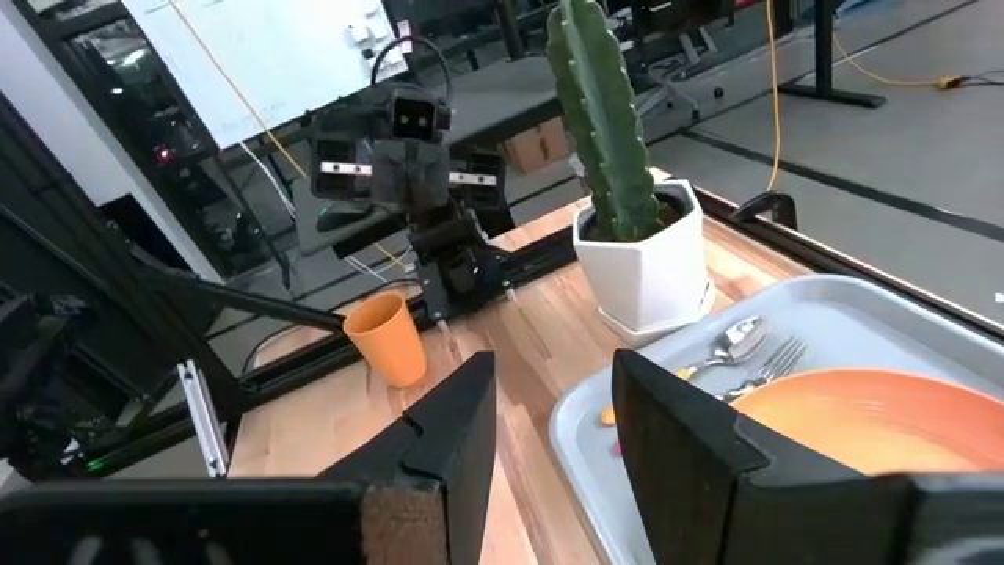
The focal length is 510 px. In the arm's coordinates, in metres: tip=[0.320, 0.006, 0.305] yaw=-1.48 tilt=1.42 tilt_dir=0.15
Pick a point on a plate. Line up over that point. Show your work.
Plate: pixel (879, 424)
Spot straight below the gripper: below the picture
Error right in the picture ~ 0.191 m
Error up in the picture ~ 0.204 m
Picture right, in the arm's axes = (cos(yaw), sin(yaw)) = (cos(-1.48), sin(-1.48)) = (0.091, -0.996)
Picture up, in the arm's axes = (-sin(yaw), cos(yaw)) = (0.996, 0.091)
Move = error right * picture right + error up * picture up = 0.191 * (0.091, -0.996) + 0.204 * (0.996, 0.091) = (0.221, -0.172) m
New position = tip + move = (0.320, 0.006) + (0.221, -0.172) = (0.541, -0.166) m
Length of the move = sqrt(0.221**2 + (-0.172)**2) = 0.280 m
Lined up before the move (within 0.02 m)? 0.280 >= 0.02, so no
